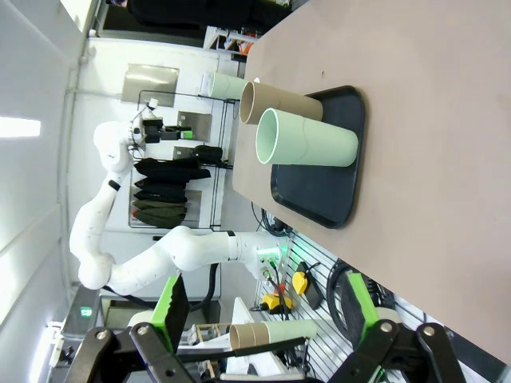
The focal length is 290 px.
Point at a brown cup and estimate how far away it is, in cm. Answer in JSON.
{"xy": [259, 97], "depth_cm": 50.8}
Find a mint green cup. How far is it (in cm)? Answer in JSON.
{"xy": [290, 139], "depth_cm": 41.0}
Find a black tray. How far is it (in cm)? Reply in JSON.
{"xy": [316, 191], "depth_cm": 59.3}
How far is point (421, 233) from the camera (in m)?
0.343
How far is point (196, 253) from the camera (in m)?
0.920
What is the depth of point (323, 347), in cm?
74.6
